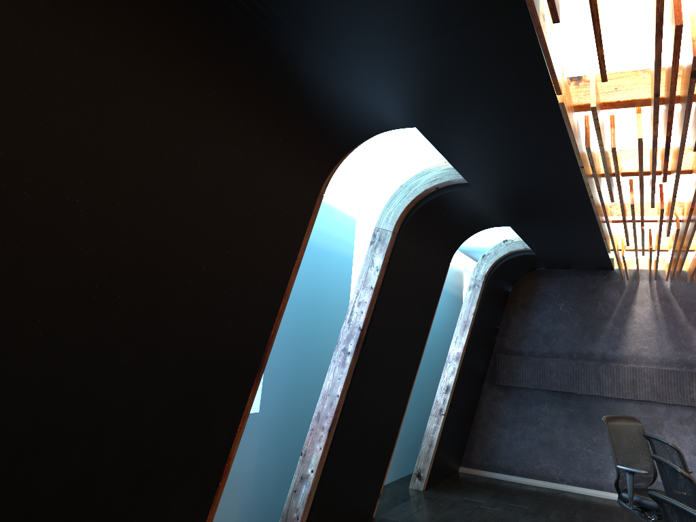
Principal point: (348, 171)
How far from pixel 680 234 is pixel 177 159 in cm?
514

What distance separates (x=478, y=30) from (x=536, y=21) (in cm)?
37

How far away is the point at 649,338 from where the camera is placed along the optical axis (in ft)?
27.4

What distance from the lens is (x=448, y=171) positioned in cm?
505

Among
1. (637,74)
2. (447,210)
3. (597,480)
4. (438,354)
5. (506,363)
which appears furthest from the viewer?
(438,354)

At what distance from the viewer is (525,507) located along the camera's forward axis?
7.12 metres

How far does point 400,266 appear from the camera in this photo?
5.35 meters

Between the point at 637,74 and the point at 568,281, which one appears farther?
the point at 568,281

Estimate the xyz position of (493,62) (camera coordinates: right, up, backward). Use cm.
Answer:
(69, 52, -284)

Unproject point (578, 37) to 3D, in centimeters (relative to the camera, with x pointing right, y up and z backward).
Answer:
(137, 80, -355)

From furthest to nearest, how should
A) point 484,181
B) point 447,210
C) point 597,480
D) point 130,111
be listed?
point 597,480
point 447,210
point 484,181
point 130,111

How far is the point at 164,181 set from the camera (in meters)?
2.75

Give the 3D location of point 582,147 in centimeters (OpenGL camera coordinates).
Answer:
(152, 16, -385)

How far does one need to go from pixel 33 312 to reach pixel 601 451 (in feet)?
27.1

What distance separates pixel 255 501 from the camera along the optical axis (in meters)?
5.15

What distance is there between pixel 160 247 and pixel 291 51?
1.12m

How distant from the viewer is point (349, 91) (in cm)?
329

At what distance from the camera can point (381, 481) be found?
6092 millimetres

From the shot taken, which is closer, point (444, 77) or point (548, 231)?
point (444, 77)

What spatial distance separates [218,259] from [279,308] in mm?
764

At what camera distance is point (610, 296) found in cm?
872

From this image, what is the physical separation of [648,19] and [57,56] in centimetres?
299

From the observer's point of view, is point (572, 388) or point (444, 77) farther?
point (572, 388)
